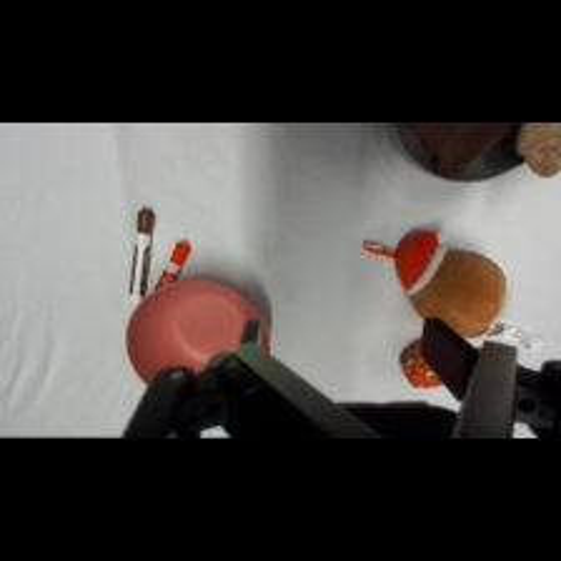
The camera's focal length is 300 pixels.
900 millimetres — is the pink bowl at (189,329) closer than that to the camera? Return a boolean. true
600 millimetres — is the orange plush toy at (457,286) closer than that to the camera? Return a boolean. true
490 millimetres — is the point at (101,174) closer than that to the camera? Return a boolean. true
